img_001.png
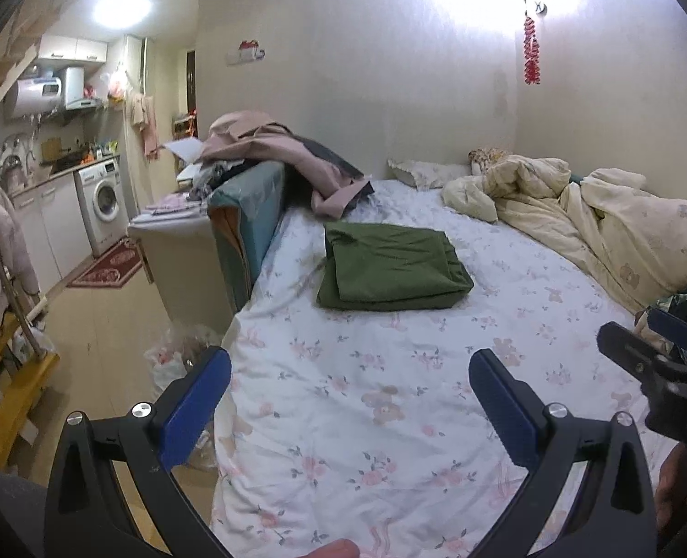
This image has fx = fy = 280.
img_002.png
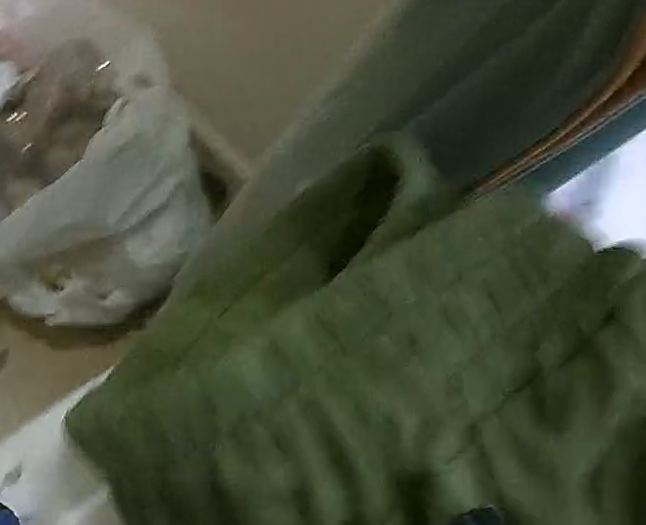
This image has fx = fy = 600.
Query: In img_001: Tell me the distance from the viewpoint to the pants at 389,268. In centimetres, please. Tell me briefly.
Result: Estimated at 55.1 cm.
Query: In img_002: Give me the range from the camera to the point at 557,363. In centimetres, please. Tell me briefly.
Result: Roughly 13.5 cm from the viewpoint.
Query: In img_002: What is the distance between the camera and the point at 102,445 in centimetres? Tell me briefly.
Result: Estimated at 10.1 cm.
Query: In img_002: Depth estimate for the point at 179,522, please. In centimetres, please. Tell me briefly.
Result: Somewhere near 10.1 cm.
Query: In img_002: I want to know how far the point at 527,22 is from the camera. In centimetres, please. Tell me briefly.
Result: Estimated at 17.0 cm.
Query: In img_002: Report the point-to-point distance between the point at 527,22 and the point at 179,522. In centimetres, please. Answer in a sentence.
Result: I'd say 16.9 cm.
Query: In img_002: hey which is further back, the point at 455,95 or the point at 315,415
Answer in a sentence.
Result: It's the point at 455,95.
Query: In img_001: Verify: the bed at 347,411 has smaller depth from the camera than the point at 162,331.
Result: yes
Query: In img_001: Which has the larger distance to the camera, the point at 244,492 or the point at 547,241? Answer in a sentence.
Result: I'd go with the point at 547,241.
